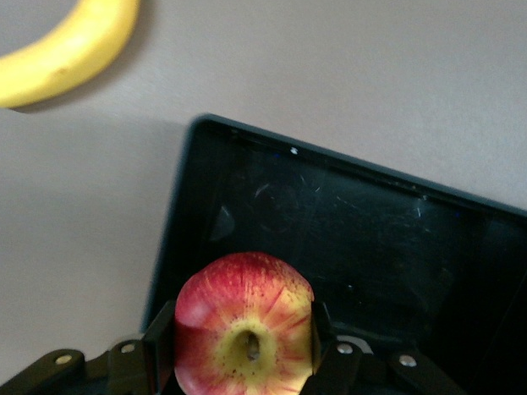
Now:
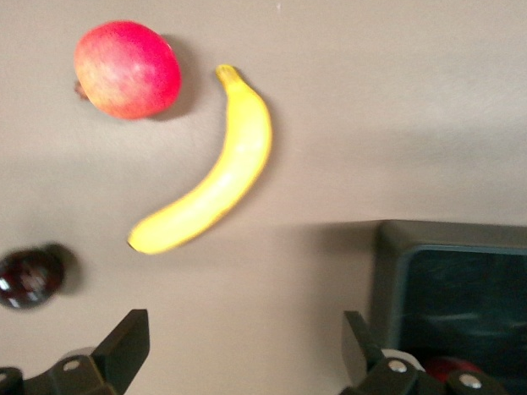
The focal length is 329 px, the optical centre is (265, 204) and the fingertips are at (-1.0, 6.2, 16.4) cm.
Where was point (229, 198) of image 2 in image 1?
[71, 58]
